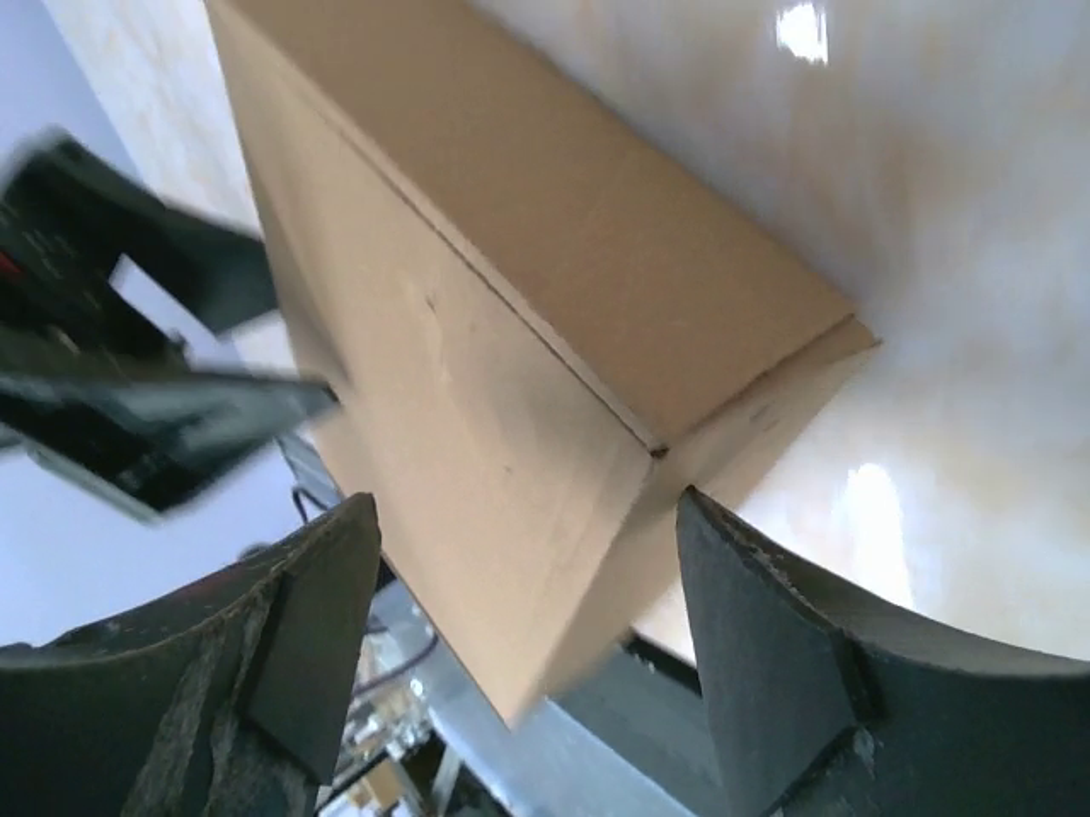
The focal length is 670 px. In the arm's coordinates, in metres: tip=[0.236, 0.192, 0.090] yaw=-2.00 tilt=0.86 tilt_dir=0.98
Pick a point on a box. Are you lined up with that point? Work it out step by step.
Box: pixel (557, 339)
Where the gripper would land, going straight down: (551, 489)
Offset right in the image ≈ 0.000 m
Offset up in the image ≈ 0.042 m
Image right, in the arm's axes = (cos(yaw), sin(yaw)) = (cos(-2.00), sin(-2.00)) = (-0.416, -0.909)
Image up, in the arm's axes = (-sin(yaw), cos(yaw)) = (0.909, -0.416)
Move = offset right × image right + offset up × image up = 0.000 × (-0.416, -0.909) + 0.042 × (0.909, -0.416) = (0.038, -0.017) m
Target = tip + move = (0.236, 0.192) + (0.038, -0.017) = (0.274, 0.175) m
Length of the move = √(0.038² + (-0.017)²) = 0.042 m
Lined up (within 0.02 m)? 0.042 ≥ 0.02, so no
